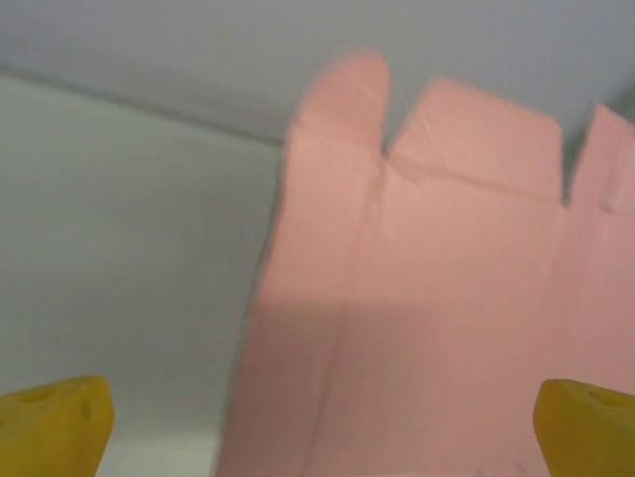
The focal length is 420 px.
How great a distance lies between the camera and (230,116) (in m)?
0.610

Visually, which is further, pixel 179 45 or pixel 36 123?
pixel 179 45

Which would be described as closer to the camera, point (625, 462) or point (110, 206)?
point (625, 462)

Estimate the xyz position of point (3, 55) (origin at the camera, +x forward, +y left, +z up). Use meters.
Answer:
(0.481, 0.361, 0.210)

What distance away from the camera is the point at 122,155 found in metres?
0.472

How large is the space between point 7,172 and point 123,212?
0.106 metres

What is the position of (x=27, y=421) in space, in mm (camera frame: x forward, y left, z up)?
(71, 50, -31)

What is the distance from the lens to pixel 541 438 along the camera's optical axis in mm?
91

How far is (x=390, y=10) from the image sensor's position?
0.539 metres

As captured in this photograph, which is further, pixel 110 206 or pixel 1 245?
pixel 110 206

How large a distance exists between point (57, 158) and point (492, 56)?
58.7cm

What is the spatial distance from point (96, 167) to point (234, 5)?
0.247m

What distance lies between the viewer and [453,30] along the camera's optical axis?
22.71 inches

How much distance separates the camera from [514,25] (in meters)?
0.586

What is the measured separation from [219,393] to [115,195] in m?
0.228

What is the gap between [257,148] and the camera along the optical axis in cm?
60.2

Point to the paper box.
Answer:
(427, 308)

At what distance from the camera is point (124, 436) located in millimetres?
304
